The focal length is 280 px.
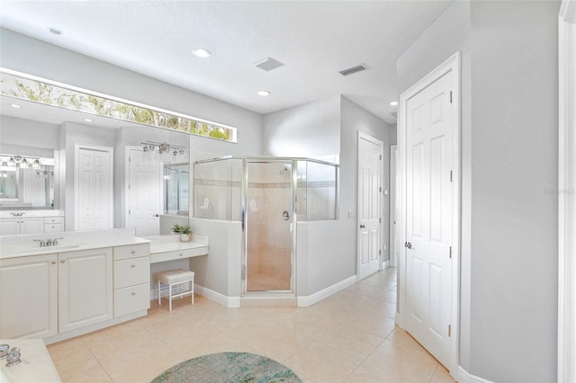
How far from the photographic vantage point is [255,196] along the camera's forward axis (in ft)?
11.8

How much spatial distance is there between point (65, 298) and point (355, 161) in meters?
3.92

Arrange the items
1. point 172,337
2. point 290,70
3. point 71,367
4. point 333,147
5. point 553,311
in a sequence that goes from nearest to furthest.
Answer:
point 553,311
point 71,367
point 172,337
point 290,70
point 333,147

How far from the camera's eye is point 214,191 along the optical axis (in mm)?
3830

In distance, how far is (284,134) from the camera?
15.6 feet

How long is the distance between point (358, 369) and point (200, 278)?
242cm

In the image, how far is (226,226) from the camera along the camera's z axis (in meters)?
3.49

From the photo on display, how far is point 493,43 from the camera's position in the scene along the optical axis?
189 cm

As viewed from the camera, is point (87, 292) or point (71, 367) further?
point (87, 292)

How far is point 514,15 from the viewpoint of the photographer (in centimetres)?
184

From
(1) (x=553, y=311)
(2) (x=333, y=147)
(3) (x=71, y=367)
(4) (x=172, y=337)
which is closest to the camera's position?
(1) (x=553, y=311)

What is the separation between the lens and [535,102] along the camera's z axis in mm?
1764

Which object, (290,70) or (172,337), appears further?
(290,70)

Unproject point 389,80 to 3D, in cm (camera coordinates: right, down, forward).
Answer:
(129, -141, 353)

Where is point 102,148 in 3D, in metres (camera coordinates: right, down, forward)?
(-2.03, -0.47, 3.03)

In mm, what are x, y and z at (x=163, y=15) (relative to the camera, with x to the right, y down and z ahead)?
(-1026, -1448, 2289)

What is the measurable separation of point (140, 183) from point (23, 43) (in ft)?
5.34

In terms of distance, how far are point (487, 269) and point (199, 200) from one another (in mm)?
3338

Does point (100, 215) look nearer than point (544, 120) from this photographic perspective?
No

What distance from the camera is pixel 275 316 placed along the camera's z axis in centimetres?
316

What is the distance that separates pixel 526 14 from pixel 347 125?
252 centimetres

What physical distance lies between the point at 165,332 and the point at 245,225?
4.63 ft

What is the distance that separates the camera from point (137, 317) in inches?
120
